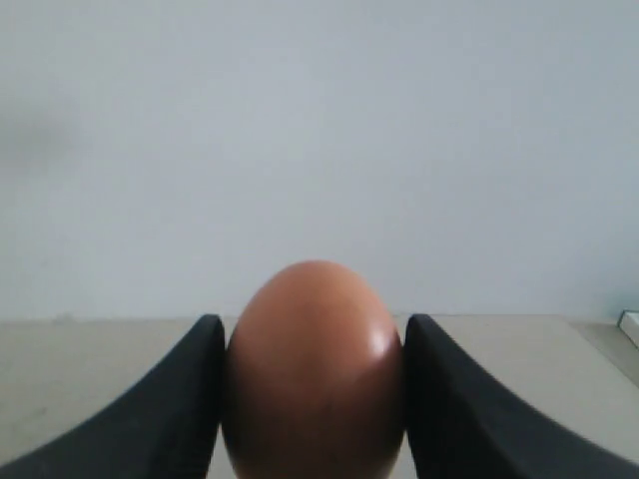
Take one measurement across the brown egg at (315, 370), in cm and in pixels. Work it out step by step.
Actual size ≈ 3.6 cm
Endpoints: (227, 370), (401, 370)
Apparent size = 401 - 227 = 174 px
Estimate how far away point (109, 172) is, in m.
0.46
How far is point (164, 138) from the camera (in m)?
0.45
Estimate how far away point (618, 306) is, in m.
0.62
